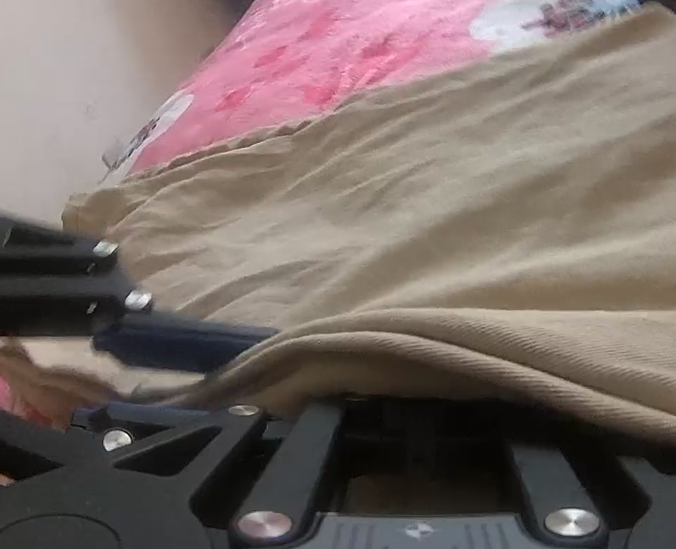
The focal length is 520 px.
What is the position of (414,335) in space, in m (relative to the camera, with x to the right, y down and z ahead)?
(0.015, 0.012, 0.100)

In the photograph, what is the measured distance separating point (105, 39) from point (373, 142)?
1.433 meters

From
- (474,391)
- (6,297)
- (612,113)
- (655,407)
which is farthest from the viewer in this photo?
(612,113)

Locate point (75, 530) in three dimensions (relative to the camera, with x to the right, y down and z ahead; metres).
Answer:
(-0.034, 0.032, 0.054)

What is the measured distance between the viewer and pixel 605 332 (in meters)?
0.087

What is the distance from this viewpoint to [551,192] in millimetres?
167

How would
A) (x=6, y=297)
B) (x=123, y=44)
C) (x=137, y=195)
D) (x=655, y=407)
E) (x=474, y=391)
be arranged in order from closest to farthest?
(x=655, y=407) < (x=474, y=391) < (x=6, y=297) < (x=137, y=195) < (x=123, y=44)

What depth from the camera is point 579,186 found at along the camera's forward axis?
0.530 ft

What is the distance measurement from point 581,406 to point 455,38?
1.145 feet

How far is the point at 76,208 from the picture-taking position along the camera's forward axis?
37.9 centimetres

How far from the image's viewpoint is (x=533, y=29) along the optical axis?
1.013 feet

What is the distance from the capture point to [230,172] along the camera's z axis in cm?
32.3

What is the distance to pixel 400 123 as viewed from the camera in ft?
0.830

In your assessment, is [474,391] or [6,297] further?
[6,297]

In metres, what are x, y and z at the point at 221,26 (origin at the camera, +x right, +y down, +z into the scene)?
(-0.437, -0.860, 1.677)

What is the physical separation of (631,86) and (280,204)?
0.183m

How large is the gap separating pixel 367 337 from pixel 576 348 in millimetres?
41

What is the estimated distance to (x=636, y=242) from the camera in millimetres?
137

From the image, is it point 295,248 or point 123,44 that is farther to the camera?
point 123,44

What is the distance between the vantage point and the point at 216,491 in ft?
0.236

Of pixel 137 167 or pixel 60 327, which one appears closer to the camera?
pixel 60 327

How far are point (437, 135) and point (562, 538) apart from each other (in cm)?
20.7

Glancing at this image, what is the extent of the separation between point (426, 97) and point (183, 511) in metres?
0.238
